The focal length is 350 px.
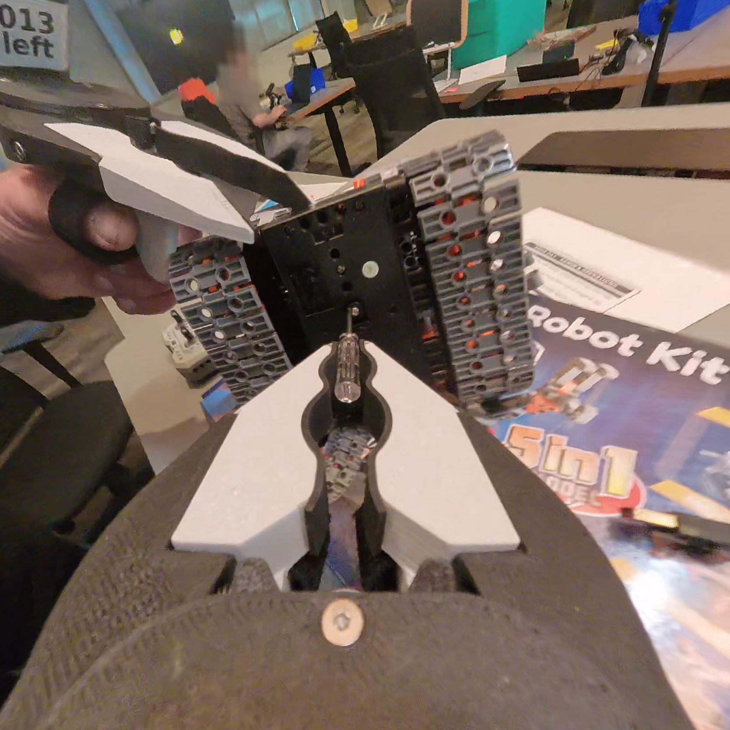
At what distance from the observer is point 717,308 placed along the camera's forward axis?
276 mm

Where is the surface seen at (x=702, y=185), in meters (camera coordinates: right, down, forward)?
(0.332, -0.175, 0.375)

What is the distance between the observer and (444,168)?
0.471ft

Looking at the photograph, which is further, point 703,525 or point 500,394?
point 500,394

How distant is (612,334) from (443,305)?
123mm

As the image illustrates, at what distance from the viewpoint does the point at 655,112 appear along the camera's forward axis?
501 millimetres

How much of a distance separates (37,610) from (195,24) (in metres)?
7.209

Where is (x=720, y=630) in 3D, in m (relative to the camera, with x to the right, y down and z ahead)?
(0.121, 0.091, 0.123)

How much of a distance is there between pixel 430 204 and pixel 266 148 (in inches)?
130.78

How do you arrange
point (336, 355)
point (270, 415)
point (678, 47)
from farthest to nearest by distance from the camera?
point (678, 47)
point (336, 355)
point (270, 415)

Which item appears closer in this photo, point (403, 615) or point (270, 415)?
point (403, 615)

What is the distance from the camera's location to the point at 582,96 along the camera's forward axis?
1.533 meters

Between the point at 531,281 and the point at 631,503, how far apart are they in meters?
0.139

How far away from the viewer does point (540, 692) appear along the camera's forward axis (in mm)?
43

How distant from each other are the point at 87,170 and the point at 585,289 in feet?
1.169

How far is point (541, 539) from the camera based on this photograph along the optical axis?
6.5 centimetres

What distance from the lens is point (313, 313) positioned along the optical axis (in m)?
0.173

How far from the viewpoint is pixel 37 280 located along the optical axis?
21.3cm

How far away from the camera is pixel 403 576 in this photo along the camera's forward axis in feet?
0.482

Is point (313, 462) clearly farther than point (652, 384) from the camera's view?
No

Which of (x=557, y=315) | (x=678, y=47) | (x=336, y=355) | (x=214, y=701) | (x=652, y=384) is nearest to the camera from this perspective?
(x=214, y=701)

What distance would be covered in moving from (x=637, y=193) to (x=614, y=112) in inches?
9.23

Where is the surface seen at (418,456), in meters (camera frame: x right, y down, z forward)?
(0.012, 0.021, 0.081)
